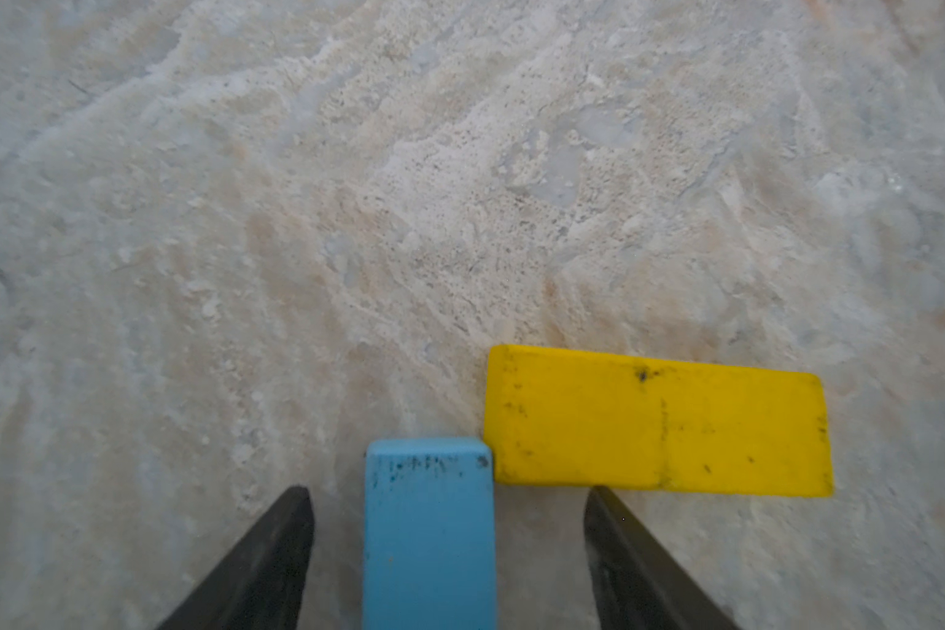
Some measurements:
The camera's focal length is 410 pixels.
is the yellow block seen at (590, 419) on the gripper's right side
yes
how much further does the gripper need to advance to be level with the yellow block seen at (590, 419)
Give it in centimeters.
Something like 1.1 cm.
